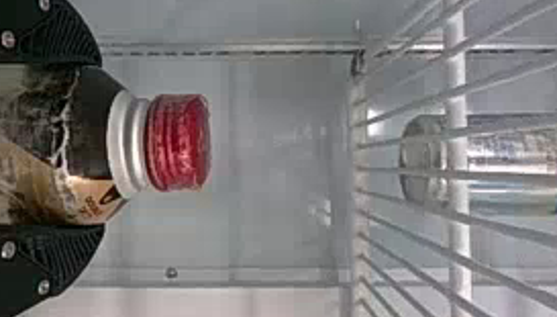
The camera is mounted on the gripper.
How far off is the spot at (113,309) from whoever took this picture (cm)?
35.4cm.
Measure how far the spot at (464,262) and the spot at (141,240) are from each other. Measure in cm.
27.1cm.
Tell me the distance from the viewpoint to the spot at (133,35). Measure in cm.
31.2cm.
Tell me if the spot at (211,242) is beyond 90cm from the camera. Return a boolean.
False
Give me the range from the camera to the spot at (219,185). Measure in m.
0.376m.
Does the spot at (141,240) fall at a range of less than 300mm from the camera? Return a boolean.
False
